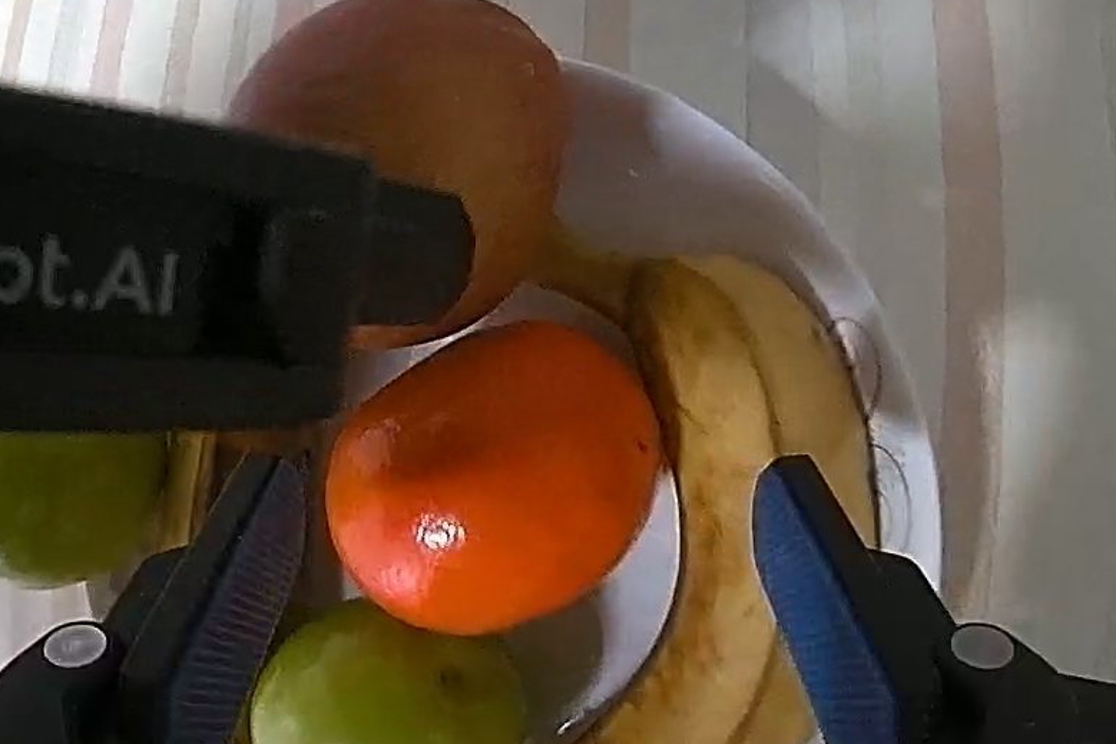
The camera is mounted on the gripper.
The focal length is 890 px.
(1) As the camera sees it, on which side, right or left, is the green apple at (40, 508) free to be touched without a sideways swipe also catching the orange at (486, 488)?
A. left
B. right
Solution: A. left
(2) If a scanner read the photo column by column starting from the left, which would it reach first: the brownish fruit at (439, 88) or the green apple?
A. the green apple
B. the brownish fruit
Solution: A. the green apple
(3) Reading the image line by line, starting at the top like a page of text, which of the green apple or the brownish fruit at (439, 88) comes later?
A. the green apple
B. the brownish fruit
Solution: A. the green apple
